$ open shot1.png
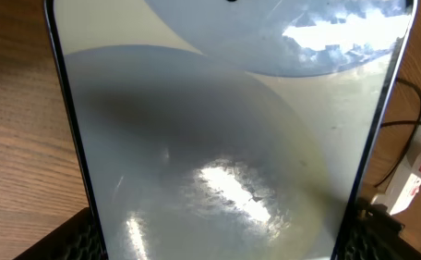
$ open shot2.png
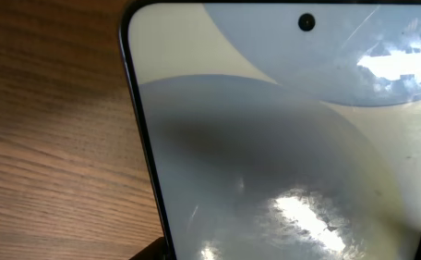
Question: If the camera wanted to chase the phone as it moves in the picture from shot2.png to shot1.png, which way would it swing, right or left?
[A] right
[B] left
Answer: [B]

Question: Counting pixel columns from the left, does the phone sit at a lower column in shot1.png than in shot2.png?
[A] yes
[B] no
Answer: [A]

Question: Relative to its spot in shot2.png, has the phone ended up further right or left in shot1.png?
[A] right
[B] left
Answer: [B]

